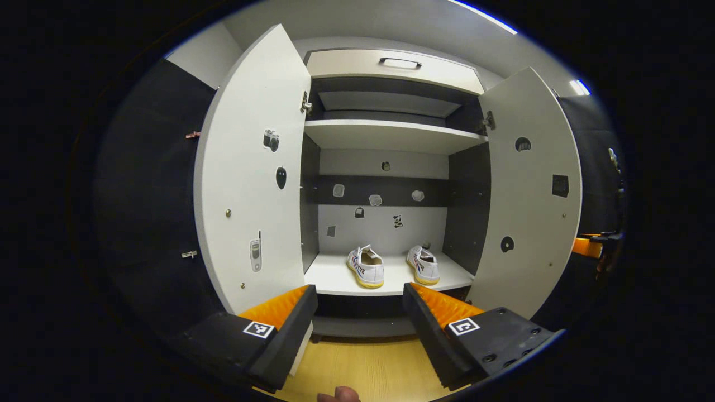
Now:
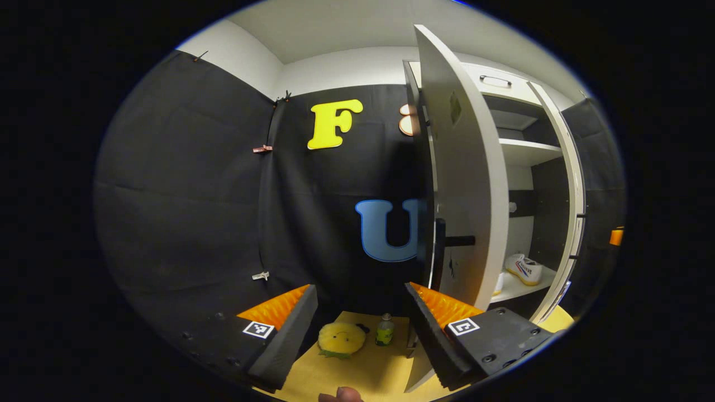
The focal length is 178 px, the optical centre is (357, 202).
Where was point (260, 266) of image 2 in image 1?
[188, 245]
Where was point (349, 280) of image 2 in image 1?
hidden
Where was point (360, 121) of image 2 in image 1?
hidden
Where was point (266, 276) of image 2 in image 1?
[193, 254]
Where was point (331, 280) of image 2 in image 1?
hidden
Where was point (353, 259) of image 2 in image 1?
hidden
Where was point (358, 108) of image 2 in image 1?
hidden
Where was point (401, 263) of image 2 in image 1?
hidden
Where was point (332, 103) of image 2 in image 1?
hidden
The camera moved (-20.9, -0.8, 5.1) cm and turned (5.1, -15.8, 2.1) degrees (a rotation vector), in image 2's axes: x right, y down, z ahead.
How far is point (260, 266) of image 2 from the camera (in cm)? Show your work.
In image 1: (188, 245)
Lens distortion: too large to triangulate
Depth by eye ≈ 72.6 cm
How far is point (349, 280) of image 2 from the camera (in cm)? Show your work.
In image 1: hidden, so can't triangulate
Depth by eye ≈ 79.4 cm
